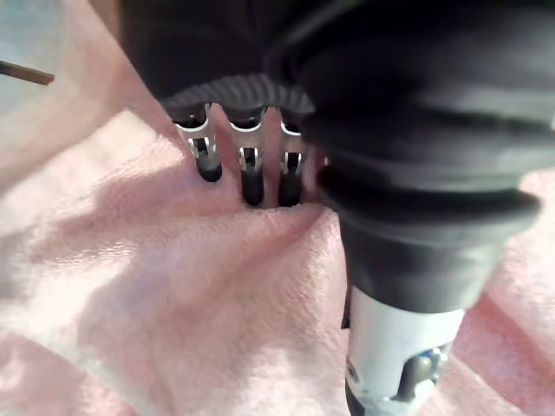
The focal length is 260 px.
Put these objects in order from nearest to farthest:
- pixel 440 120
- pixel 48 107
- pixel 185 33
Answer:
pixel 440 120 < pixel 185 33 < pixel 48 107

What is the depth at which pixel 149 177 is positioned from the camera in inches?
6.18

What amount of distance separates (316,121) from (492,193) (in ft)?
0.13

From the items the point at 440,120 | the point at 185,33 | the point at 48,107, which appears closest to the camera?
the point at 440,120

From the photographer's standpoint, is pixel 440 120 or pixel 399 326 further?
pixel 399 326

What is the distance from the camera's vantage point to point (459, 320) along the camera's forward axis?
0.07 m

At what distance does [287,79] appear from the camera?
6.4 cm

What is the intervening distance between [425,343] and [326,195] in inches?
1.83

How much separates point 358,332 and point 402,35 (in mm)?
75

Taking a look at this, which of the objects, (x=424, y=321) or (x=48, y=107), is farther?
(x=48, y=107)

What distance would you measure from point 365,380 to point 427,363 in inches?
0.82

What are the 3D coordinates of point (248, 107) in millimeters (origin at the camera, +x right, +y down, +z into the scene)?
(-13, -40, 96)

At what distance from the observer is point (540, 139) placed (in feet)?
0.15

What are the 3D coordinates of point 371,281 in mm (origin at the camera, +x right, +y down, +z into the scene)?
(23, 17, 68)

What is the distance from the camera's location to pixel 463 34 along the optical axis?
39 mm

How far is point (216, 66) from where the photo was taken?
7.1cm

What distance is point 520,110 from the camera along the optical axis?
44mm

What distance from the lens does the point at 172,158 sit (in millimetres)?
162

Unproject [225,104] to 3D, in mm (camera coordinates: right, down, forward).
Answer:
(-21, -40, 95)

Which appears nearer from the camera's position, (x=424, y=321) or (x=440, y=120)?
(x=440, y=120)

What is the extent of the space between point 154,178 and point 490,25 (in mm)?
161

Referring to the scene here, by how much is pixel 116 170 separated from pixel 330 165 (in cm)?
14.4

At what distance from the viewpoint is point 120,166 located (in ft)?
0.52
